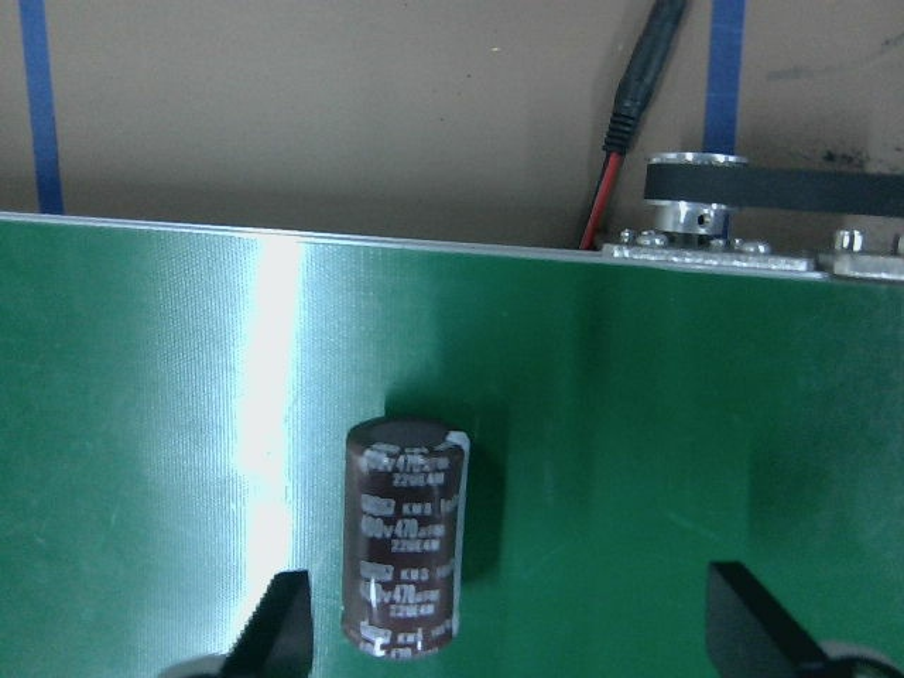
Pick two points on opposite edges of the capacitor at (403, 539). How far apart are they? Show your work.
True span: about 2.9 cm
Edge pixels: (344, 535), (461, 543)
Span in pixels = sqrt((461 - 344)^2 + (543 - 535)^2) = 117 px
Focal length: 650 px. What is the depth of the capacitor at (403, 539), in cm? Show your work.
Distance = focal length * true span / span in pixels = 650 * 2.9 / 117 = 16.1 cm
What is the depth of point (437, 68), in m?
0.22
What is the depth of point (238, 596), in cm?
19.2
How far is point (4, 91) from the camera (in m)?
0.24
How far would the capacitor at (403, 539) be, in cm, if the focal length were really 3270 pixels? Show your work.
Distance = focal length * true span / span in pixels = 3270 * 2.9 / 117 = 81.1 cm
